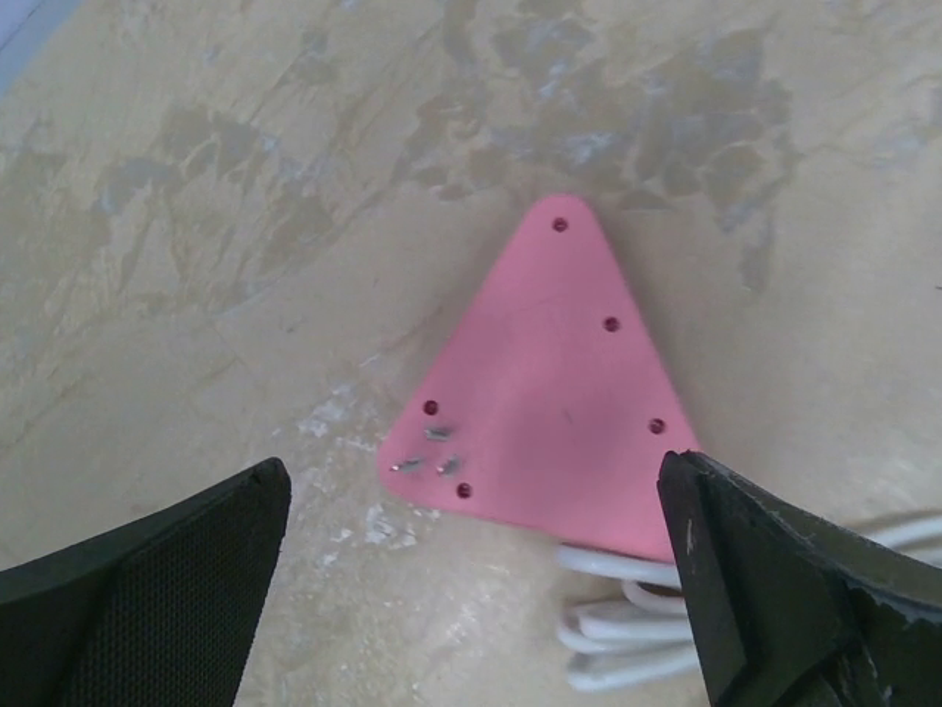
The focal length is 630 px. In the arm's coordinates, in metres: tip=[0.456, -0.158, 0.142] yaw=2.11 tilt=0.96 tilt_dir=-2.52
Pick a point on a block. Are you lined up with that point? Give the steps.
Block: at (548, 383)
Spot straight below the gripper: (524, 451)
Offset right in the picture ≈ 0.008 m
Offset up in the picture ≈ 0.025 m
Picture right, in the arm's axes = (cos(yaw), sin(yaw)) = (cos(2.11), sin(2.11)) = (-0.513, 0.858)
Picture up, in the arm's axes = (-sin(yaw), cos(yaw)) = (-0.858, -0.513)
Move = offset right * picture right + offset up * picture up = 0.008 * (-0.513, 0.858) + 0.025 * (-0.858, -0.513) = (-0.026, -0.006) m
Goal = tip + move = (0.456, -0.158) + (-0.026, -0.006) = (0.430, -0.164) m
Distance to move = sqrt((-0.026)^2 + (-0.006)^2) = 0.027 m
Lined up (within 0.02 m)? 0.027 >= 0.02, so no
